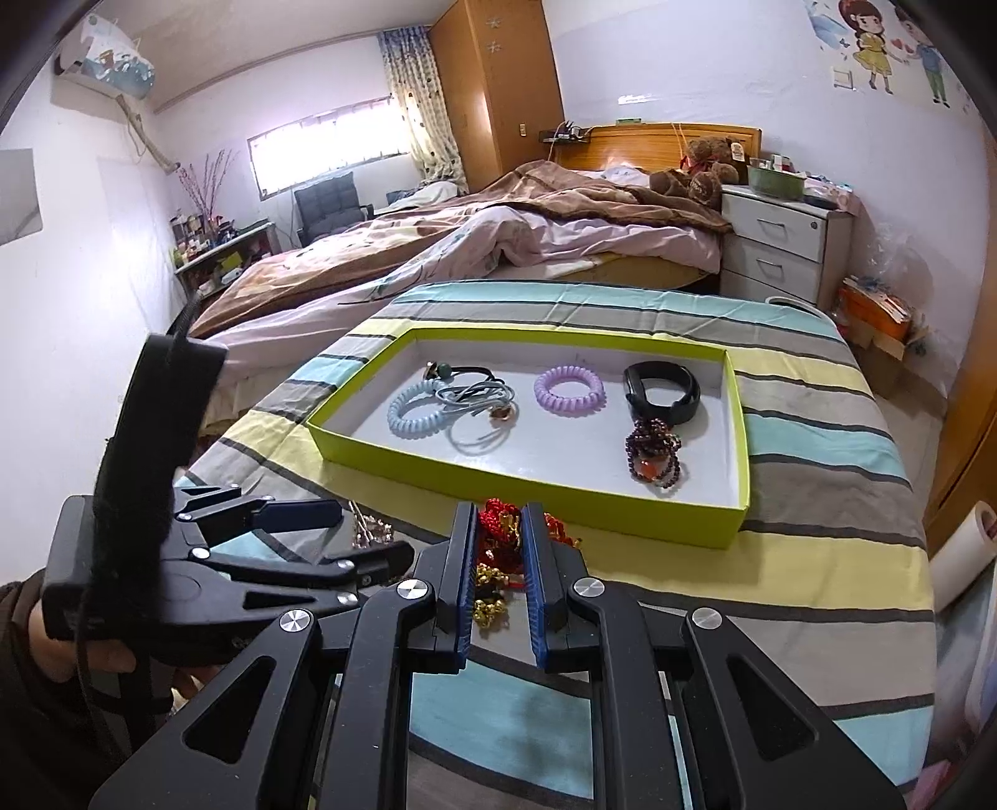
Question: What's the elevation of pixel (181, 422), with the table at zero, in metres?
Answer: 0.134 m

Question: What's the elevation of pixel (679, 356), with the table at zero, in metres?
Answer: 0.021 m

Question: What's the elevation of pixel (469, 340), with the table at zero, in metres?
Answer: 0.019 m

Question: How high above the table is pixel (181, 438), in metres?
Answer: 0.130 m

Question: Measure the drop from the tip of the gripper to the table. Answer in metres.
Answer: 0.064 m

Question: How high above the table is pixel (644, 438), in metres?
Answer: 0.021 m

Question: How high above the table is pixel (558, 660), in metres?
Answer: 0.096 m

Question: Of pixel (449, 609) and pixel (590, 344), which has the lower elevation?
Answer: Pixel (590, 344)

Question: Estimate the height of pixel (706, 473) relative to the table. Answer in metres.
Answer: 0.000 m

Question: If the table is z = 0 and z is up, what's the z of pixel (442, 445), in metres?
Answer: 0.000 m

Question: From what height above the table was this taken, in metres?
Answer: 0.172 m

